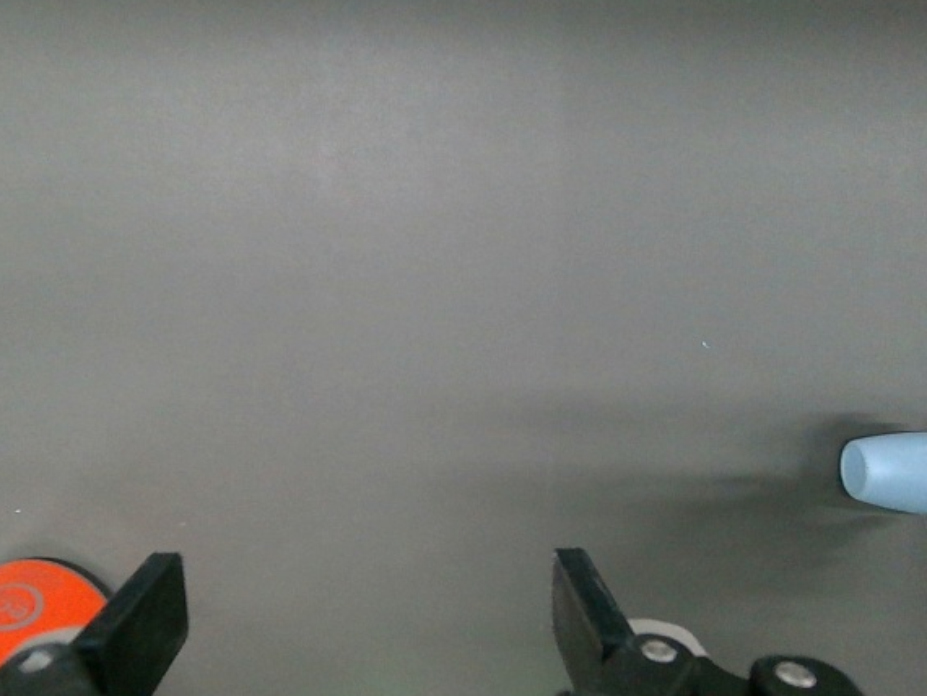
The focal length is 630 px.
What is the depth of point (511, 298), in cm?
58.6
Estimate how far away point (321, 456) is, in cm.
63.2
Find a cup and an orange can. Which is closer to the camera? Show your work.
Cup: pixel (887, 469), depth: about 53.2 cm
Orange can: pixel (0, 607), depth: about 58.8 cm
Compare the depths: 53.2 < 58.8
Closer: cup
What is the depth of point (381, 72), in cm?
56.0
